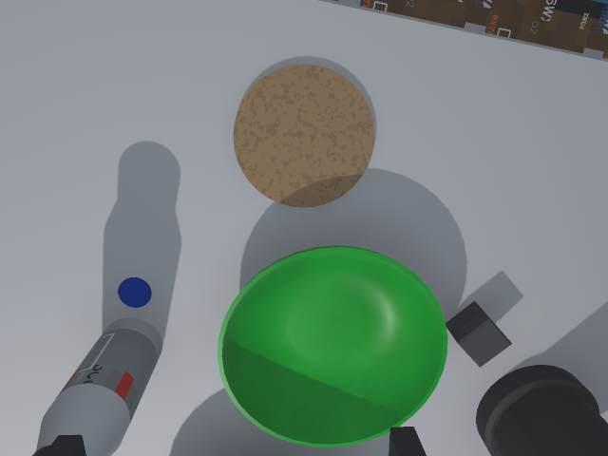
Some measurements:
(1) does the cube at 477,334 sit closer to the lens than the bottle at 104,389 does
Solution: no
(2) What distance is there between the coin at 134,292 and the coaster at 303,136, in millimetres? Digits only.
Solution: 158
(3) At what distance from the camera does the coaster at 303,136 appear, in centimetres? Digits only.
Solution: 28.0
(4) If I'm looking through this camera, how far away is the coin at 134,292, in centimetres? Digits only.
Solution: 30.9
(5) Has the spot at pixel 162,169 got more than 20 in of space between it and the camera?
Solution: no
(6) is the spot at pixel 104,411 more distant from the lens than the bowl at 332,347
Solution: no
